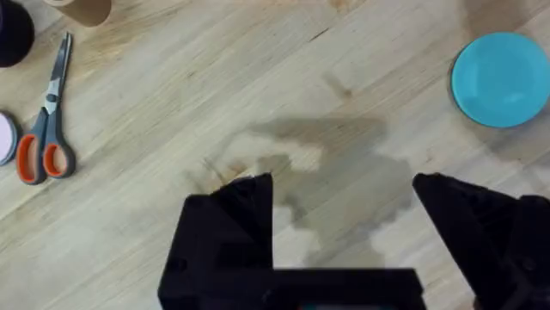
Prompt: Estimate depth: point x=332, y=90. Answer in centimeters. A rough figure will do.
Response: Its depth is about 40 cm.

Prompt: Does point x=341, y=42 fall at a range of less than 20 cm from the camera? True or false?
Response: False.

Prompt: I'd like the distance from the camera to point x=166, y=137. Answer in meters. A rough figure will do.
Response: Approximately 0.42 m.

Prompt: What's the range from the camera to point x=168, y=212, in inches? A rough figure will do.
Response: It's roughly 16 in from the lens.

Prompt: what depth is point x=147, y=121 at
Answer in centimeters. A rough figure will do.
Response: 42 cm.

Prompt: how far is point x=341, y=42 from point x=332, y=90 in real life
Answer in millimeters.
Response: Looks like 63 mm.

